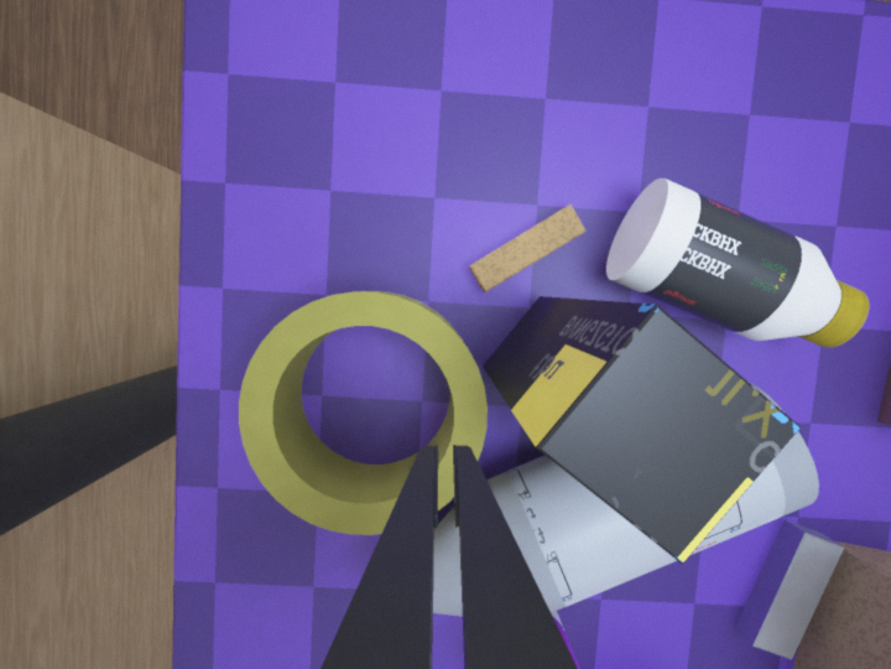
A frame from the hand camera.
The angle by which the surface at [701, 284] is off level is 37 degrees.
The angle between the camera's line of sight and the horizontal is 85 degrees.
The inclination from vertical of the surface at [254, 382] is 90 degrees.
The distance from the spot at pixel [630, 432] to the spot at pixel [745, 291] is 0.127 meters.
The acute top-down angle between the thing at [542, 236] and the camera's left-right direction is 31 degrees.
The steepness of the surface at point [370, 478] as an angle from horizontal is 90 degrees.
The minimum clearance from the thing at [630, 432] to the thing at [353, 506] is 0.004 meters.
